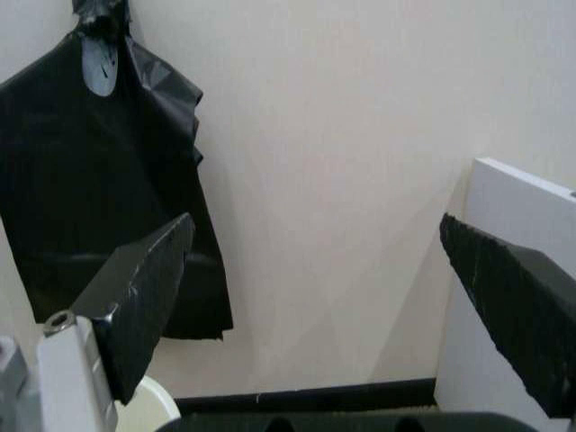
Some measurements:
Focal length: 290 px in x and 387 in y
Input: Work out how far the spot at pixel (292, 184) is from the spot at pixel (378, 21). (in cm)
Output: 23.0
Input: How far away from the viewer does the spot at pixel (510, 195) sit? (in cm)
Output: 42.5
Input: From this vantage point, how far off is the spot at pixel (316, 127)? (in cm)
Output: 47.8
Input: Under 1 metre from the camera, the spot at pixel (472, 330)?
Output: yes
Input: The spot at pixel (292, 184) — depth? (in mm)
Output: 501
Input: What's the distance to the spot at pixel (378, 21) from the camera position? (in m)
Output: 0.442
